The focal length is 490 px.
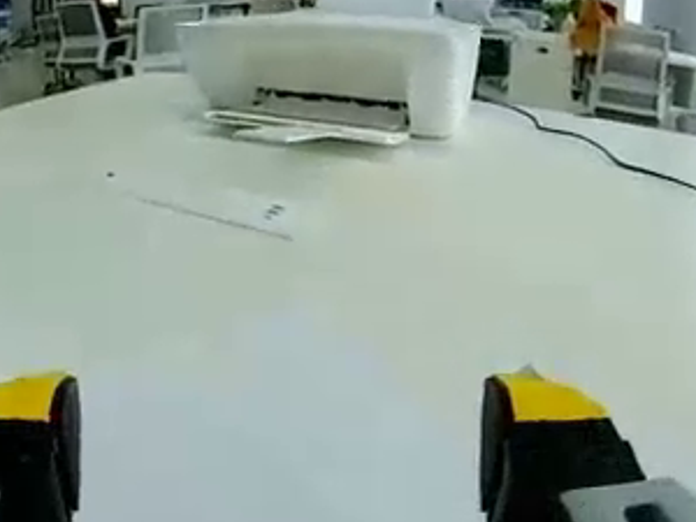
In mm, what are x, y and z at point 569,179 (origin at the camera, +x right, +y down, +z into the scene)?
(260, -82, 523)

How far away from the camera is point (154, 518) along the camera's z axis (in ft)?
0.545

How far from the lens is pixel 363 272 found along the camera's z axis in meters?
0.344

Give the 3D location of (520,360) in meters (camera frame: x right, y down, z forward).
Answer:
(0.098, 0.059, 0.263)

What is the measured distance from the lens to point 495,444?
0.095 meters

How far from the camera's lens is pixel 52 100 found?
80.6 centimetres

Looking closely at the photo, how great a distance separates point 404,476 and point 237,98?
639 mm

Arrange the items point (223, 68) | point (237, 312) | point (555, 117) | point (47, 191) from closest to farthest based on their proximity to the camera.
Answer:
point (237, 312), point (47, 191), point (223, 68), point (555, 117)

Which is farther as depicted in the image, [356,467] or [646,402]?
[646,402]

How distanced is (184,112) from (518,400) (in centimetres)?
75.3

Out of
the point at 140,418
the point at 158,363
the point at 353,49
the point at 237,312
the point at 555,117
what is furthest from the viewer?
the point at 555,117

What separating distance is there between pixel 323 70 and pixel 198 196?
297 millimetres

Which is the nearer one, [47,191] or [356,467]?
[356,467]

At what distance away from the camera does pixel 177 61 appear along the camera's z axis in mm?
2608

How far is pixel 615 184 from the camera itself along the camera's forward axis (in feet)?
1.672

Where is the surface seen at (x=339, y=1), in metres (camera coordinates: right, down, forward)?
(-0.005, -0.475, 0.810)

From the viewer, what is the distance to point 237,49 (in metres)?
0.637

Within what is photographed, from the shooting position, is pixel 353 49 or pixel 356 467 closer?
pixel 356 467

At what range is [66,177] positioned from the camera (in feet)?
1.523

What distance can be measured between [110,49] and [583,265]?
3.853 metres

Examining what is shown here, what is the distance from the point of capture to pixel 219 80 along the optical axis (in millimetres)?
679

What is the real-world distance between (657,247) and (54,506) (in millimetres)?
454

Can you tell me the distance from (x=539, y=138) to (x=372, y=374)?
0.547 metres
